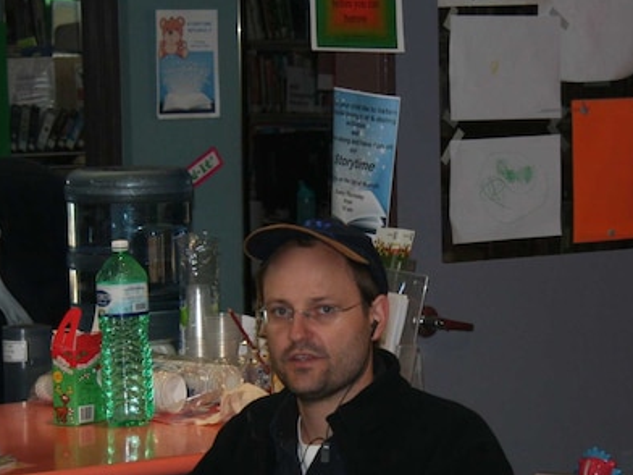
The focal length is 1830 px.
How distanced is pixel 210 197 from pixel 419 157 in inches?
104

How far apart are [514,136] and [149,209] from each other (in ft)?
3.60

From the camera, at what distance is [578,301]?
4708 millimetres

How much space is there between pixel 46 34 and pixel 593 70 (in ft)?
10.7

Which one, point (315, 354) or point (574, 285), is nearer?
point (315, 354)

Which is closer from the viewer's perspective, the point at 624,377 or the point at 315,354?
the point at 315,354

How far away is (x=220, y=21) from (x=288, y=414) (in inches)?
165

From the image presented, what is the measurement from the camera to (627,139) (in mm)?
4758

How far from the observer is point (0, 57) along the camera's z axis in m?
6.87

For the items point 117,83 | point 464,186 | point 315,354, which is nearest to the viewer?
point 315,354

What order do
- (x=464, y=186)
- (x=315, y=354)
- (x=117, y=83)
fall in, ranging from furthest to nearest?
(x=117, y=83) > (x=464, y=186) > (x=315, y=354)

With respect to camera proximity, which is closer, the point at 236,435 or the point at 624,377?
the point at 236,435

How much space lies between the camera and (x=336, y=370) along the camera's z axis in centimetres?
284

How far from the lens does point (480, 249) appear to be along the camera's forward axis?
15.0 feet

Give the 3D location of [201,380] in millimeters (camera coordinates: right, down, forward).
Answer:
(-255, 316, 4059)

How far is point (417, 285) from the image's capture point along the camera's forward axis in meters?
4.06

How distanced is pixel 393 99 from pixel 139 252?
2.82ft

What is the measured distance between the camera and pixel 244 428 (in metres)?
2.96

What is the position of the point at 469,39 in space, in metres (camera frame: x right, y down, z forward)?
(0.37, -0.48, 4.49)

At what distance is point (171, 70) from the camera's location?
680cm

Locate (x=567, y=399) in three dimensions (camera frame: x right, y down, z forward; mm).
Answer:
(651, 420, 4710)

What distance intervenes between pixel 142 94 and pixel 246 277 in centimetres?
126

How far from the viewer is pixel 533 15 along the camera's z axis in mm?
4584
